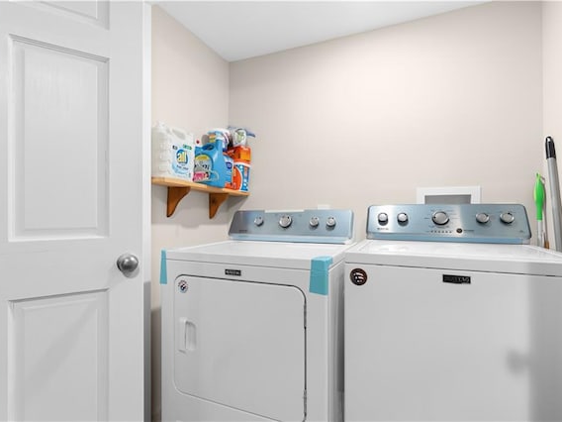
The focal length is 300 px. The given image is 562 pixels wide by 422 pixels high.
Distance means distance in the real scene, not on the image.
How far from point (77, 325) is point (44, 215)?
0.41 meters

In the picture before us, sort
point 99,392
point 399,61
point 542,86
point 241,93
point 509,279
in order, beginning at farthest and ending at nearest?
1. point 241,93
2. point 399,61
3. point 542,86
4. point 99,392
5. point 509,279

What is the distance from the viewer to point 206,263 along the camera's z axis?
4.40ft

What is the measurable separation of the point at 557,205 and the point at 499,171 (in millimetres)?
421

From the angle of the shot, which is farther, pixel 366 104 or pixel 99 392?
pixel 366 104

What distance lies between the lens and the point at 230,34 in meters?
1.97

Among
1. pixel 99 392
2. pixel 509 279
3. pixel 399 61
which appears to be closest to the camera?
pixel 509 279

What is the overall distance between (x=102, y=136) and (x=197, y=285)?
28.0 inches

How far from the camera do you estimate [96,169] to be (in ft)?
3.72

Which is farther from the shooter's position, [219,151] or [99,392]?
[219,151]

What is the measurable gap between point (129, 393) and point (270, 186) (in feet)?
4.68

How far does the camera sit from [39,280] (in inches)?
40.3

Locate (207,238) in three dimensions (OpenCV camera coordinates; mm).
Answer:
(-510, 189, 2101)

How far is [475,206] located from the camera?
59.3 inches

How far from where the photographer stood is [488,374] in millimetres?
944

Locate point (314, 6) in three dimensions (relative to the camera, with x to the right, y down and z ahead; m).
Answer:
(0.19, -1.15, 1.70)

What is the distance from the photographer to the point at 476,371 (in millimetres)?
957

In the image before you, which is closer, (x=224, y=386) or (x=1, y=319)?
(x=1, y=319)

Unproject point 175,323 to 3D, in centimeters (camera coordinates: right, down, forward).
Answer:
(-49, 52, 140)

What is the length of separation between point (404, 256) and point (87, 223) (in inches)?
45.4

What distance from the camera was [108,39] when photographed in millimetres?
1148

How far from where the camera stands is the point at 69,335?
1.10m

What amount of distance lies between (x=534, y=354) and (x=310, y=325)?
2.29ft
